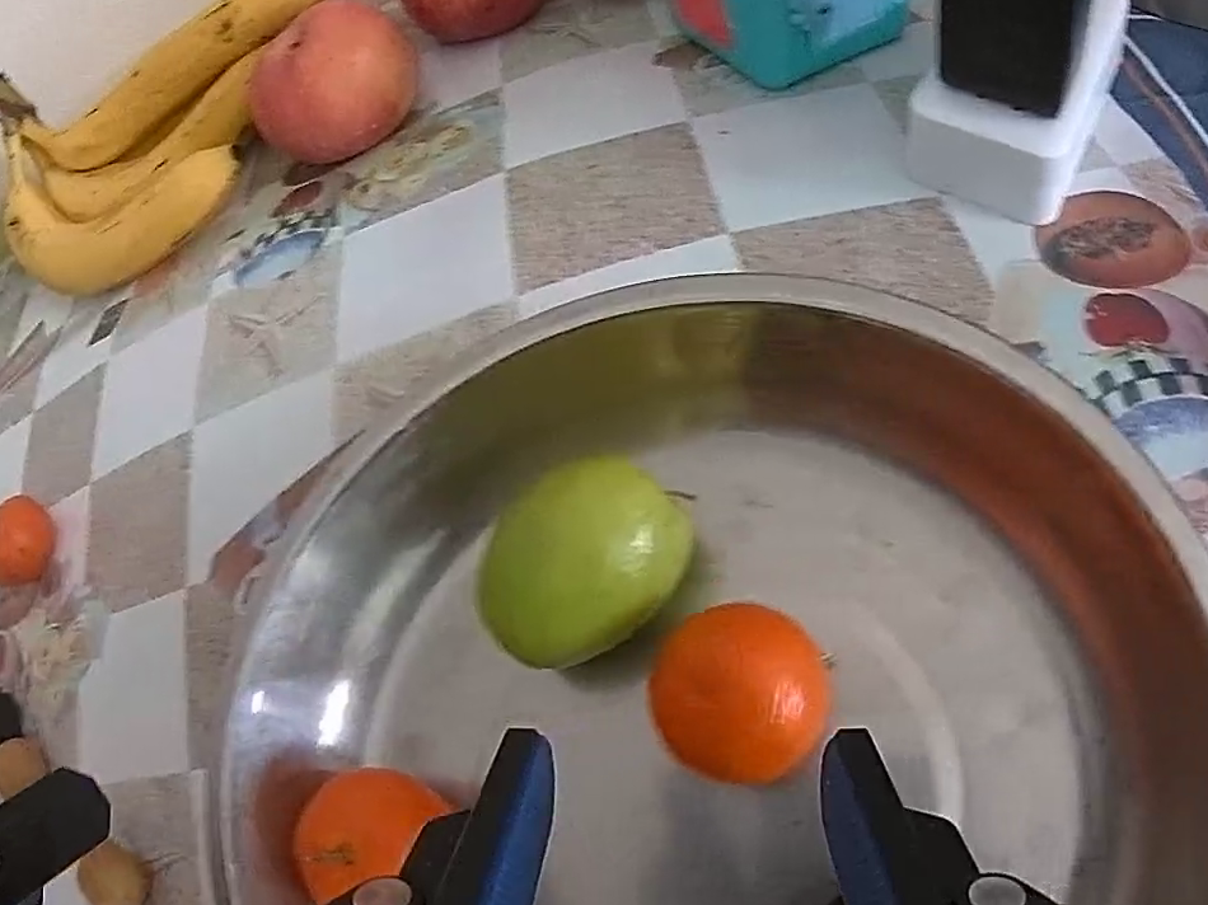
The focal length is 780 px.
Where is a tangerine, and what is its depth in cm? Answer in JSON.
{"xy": [17, 545], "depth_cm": 22.3}
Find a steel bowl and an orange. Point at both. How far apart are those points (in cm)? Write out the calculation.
Steel bowl: pixel (1005, 586), depth: about 16.4 cm
Orange: pixel (736, 684), depth: about 14.2 cm
Offset in the image plane: about 6.4 cm
Depth offset = 16.4 - 14.2 = 2.2 cm
Straight-line distance = sqrt(offset in the image plane^2 + depth offset^2) = sqrt(6.4^2 + 2.2^2) = 6.8 cm
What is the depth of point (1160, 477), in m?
0.135
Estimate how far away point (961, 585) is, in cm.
16.7
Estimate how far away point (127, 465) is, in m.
0.243
